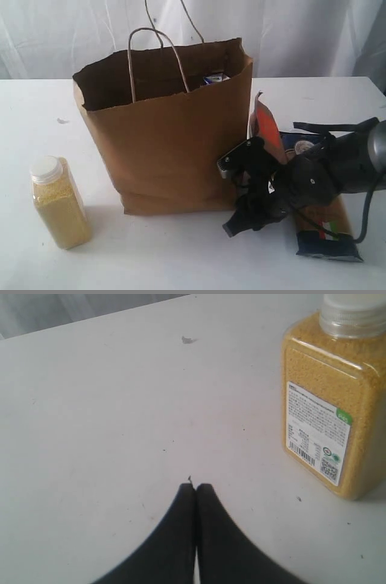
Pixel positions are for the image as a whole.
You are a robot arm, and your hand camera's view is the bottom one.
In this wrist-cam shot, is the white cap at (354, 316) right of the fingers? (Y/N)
Y.
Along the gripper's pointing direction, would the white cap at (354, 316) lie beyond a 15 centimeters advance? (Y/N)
N.
